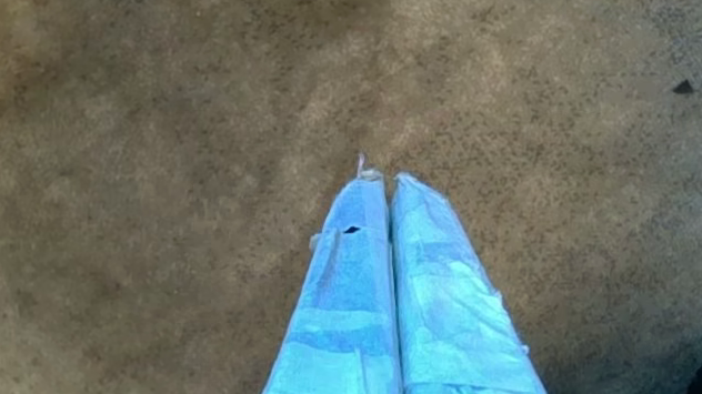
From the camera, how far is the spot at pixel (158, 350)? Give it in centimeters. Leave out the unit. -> 55
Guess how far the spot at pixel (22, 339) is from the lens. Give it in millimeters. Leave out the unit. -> 543
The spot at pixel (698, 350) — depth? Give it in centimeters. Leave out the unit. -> 57
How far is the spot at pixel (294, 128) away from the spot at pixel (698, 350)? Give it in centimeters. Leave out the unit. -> 36
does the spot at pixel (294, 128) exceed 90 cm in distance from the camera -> No.
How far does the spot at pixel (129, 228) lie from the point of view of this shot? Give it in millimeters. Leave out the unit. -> 531
